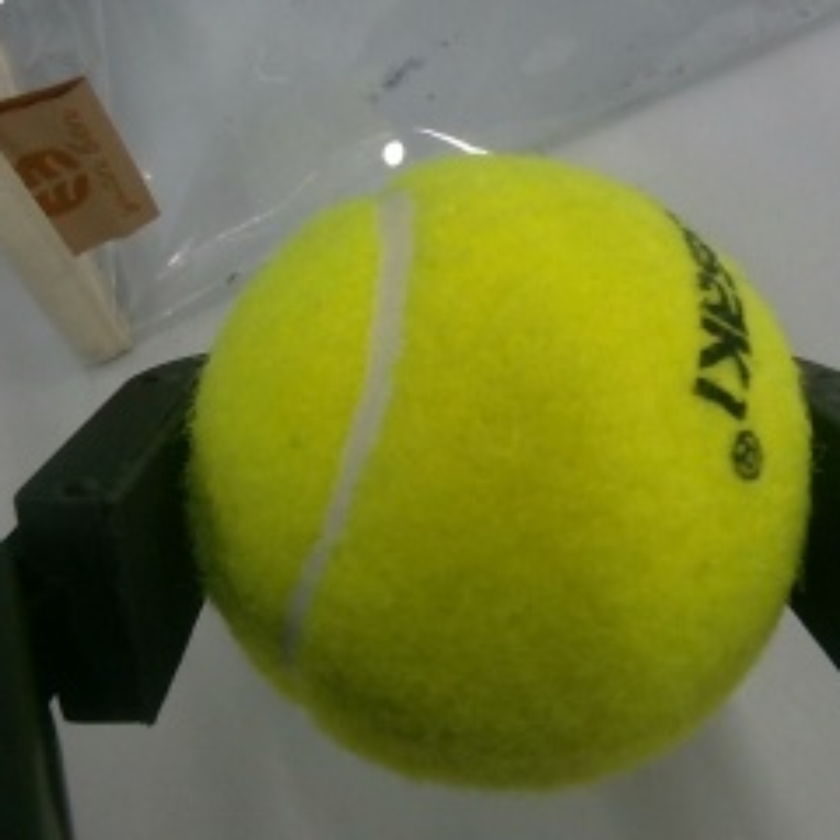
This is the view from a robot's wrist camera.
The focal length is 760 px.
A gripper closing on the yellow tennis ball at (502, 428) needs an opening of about 0.06 meters.
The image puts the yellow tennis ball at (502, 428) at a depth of 0.06 meters.
